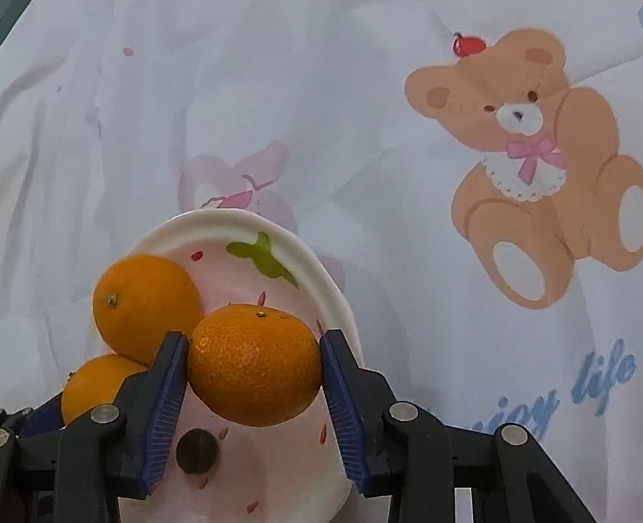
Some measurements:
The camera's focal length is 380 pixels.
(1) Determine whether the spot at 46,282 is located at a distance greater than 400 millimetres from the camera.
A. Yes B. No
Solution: B
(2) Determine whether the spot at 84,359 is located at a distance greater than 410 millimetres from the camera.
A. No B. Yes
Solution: A
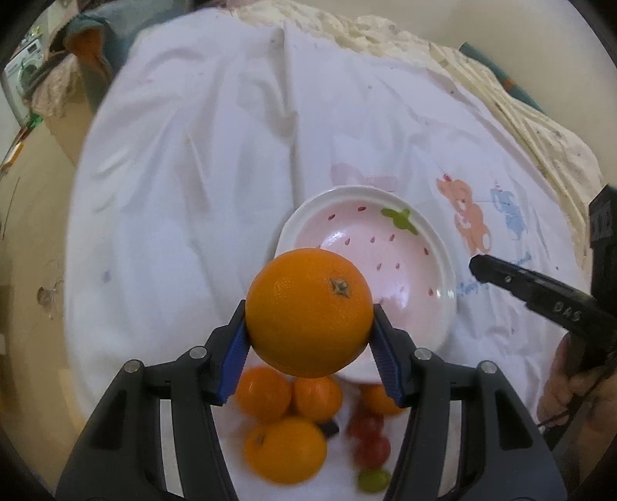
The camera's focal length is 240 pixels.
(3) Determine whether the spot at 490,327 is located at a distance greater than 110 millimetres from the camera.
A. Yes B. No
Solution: A
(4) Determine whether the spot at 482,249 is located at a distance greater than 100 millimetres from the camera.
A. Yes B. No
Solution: A
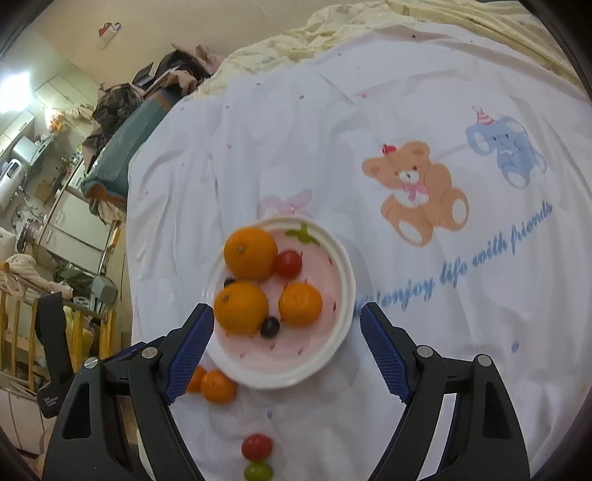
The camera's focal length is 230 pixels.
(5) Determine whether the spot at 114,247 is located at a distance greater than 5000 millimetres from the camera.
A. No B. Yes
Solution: A
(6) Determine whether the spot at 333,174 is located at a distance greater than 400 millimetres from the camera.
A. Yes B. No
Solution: B
